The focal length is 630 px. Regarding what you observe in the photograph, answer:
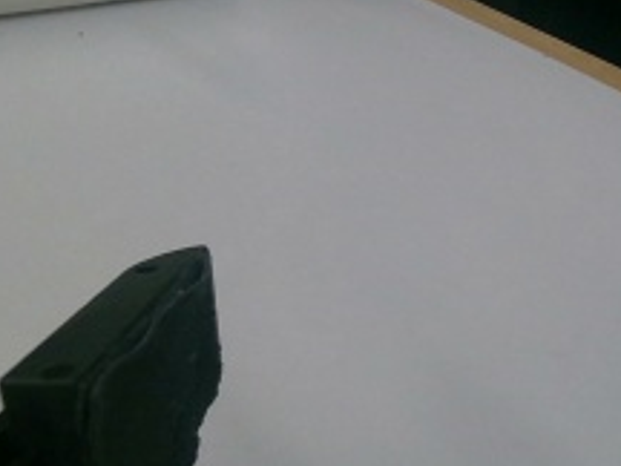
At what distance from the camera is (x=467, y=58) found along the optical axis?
41.2cm

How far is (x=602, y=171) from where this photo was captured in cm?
31.6

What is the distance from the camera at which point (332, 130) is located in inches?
12.59

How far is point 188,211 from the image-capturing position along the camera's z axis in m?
0.26

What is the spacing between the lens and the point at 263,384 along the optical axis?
0.649ft

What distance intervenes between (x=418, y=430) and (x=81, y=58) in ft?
0.88

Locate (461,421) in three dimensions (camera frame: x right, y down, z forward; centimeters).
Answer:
(4.7, 5.9, 19.1)

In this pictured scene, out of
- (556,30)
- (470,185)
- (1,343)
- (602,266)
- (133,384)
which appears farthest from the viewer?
(556,30)

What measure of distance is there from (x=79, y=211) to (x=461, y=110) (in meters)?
0.21

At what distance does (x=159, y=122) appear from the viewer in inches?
12.22

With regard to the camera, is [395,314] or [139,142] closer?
[395,314]

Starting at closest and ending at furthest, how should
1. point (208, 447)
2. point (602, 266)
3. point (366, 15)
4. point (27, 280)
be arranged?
point (208, 447) < point (27, 280) < point (602, 266) < point (366, 15)

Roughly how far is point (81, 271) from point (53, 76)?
0.477ft

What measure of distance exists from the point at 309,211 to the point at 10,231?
109 mm

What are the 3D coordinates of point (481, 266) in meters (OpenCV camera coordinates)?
(0.070, 0.014, 0.248)

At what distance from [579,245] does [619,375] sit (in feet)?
0.24

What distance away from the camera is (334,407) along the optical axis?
192mm

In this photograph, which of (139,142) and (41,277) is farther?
(139,142)

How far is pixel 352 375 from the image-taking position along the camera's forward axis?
202mm

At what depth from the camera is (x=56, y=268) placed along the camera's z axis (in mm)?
230

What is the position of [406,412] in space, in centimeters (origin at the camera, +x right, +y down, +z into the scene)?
(3.0, 5.6, 19.2)

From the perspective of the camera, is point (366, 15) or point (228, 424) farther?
point (366, 15)

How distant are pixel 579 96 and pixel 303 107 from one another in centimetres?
18.5
